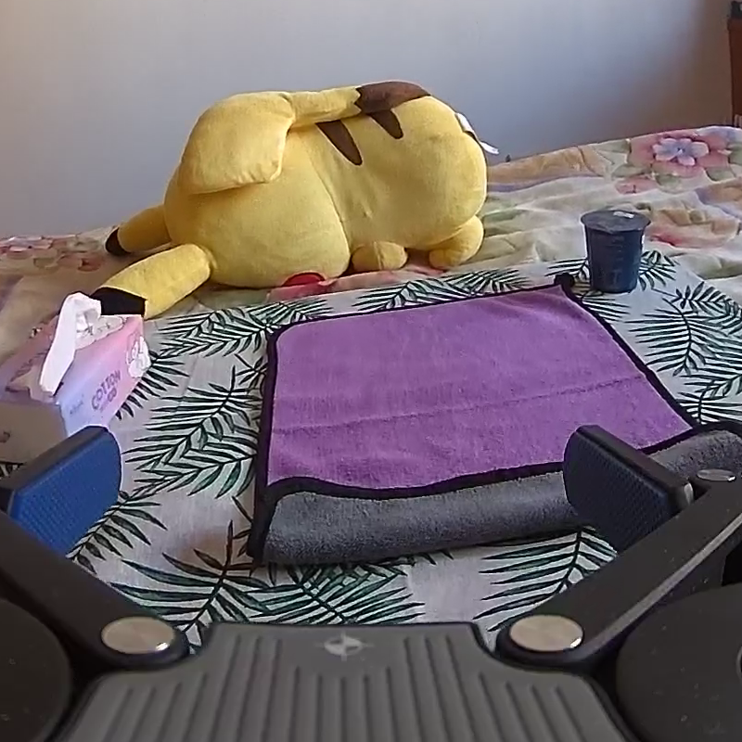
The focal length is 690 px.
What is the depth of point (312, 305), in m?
0.694
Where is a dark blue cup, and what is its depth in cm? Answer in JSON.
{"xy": [615, 249], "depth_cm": 62.4}
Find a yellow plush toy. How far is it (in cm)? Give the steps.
Pixel: (321, 205)
Endpoints: (280, 91), (309, 277)
Apparent size = sqrt((309 - 280)^2 + (277 - 91)^2) = 188 px
True size ≈ 22.4 cm
Depth = focal length * true size / apparent size = 690 * 22.4 / 188 = 82.2 cm
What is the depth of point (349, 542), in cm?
34.7
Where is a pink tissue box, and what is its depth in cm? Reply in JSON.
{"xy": [77, 383], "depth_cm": 46.7}
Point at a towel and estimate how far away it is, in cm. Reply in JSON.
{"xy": [461, 383], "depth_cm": 51.1}
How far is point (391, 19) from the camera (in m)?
1.735
